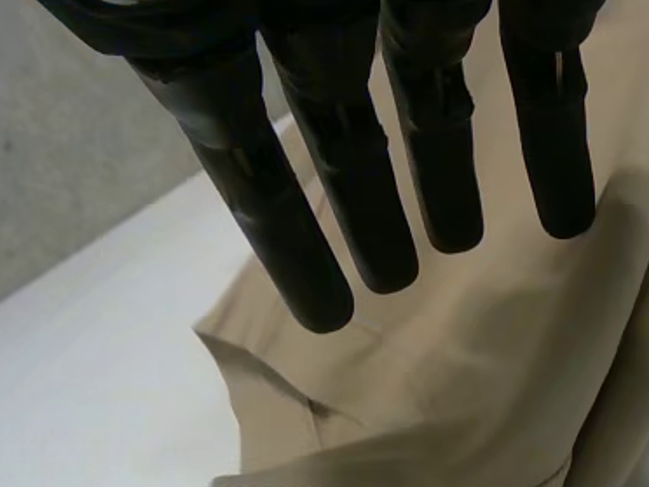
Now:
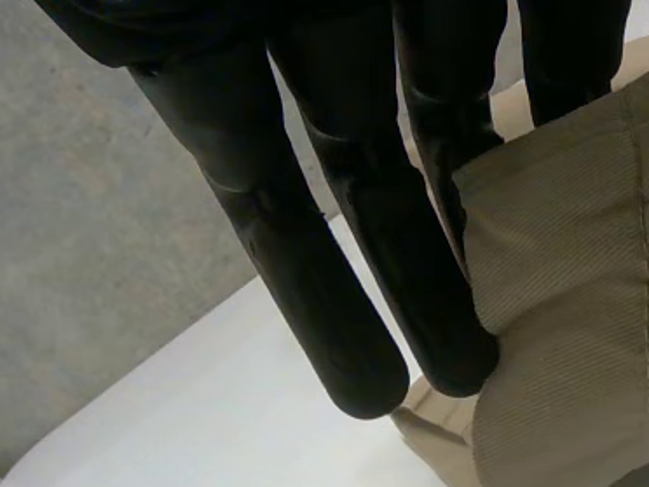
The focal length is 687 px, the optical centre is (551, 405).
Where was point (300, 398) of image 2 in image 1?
[58, 396]
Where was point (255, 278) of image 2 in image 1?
[45, 274]
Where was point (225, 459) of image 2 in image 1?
out of view
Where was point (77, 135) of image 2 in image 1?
out of view
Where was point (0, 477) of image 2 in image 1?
out of view
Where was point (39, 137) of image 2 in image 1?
out of view
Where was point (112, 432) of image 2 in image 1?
out of view
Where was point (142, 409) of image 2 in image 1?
out of view
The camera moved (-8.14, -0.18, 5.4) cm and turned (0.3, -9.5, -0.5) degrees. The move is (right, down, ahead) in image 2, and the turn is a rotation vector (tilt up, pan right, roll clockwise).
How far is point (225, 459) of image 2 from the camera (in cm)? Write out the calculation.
Same point in image 1: out of view, so can't triangulate
Estimated depth ≈ 40.1 cm
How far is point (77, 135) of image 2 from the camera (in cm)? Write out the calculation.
Same point in image 1: out of view, so can't triangulate
Estimated depth ≈ 57.3 cm
